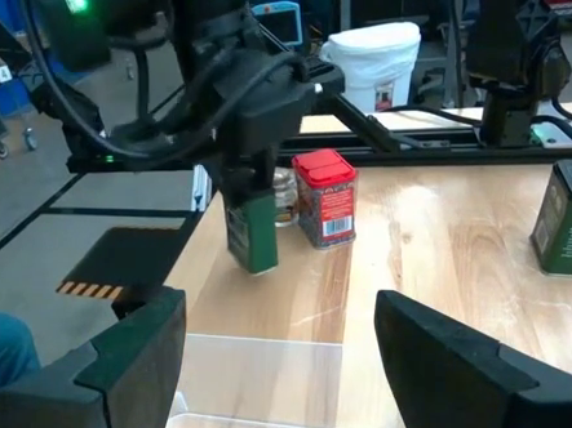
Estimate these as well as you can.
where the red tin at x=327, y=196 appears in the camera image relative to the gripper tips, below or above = above
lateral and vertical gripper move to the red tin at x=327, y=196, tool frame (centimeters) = 7 right; 5 down
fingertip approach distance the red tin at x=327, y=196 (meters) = 0.29
